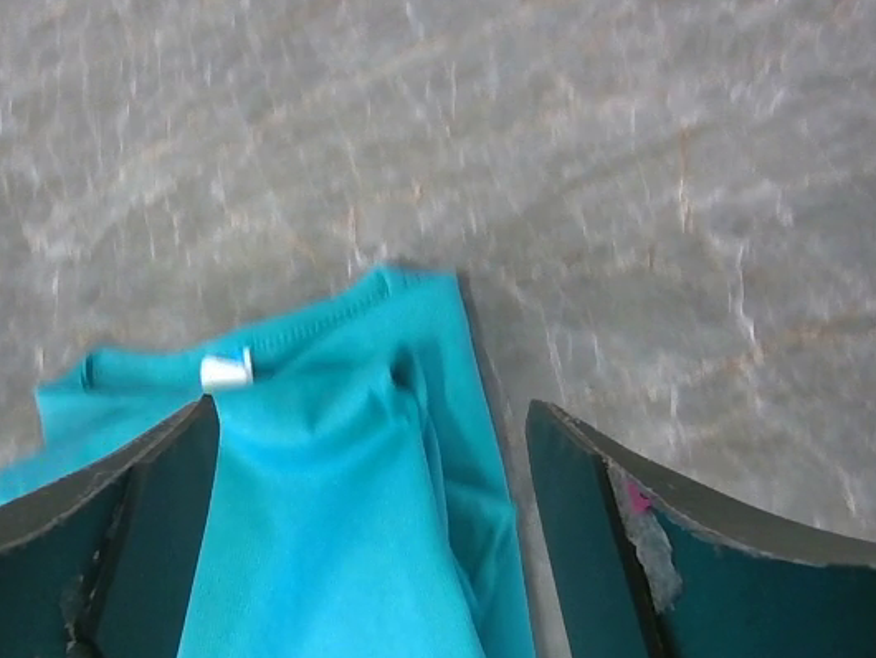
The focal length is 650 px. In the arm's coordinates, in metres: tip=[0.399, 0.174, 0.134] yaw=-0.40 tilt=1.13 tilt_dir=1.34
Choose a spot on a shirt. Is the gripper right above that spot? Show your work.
Shirt: pixel (336, 543)
Spot straight below the gripper: (466, 441)
Gap right in the image ≈ -0.044 m
Gap up in the image ≈ -0.036 m
Image right, in the arm's axes = (cos(yaw), sin(yaw)) = (cos(-0.40), sin(-0.40)) = (0.921, -0.389)
Image up, in the arm's axes = (-sin(yaw), cos(yaw)) = (0.389, 0.921)
Move = gap right * image right + gap up * image up = -0.044 * (0.921, -0.389) + (-0.036) * (0.389, 0.921) = (-0.055, -0.016) m
Target = tip + move = (0.399, 0.174) + (-0.055, -0.016) = (0.344, 0.158) m
Distance to move = sqrt((-0.055)^2 + (-0.016)^2) = 0.057 m
Lined up (within 0.02 m)? 0.057 >= 0.02, so no
